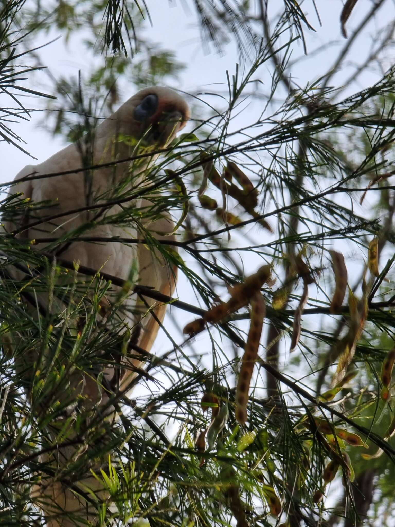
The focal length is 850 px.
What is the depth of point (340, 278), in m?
0.660
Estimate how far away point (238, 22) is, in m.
0.832
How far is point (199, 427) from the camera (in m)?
0.706
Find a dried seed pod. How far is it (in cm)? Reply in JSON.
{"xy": [249, 356], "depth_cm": 65.1}
